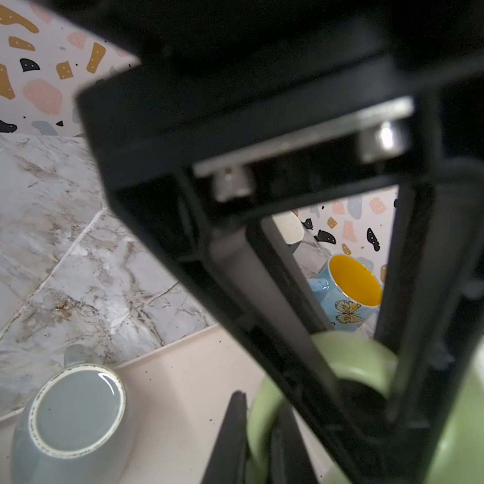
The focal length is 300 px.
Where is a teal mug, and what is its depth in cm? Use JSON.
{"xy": [343, 303], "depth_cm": 36.3}
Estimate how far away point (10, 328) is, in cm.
29.3
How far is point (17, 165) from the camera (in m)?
0.44
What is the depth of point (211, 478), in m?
0.06
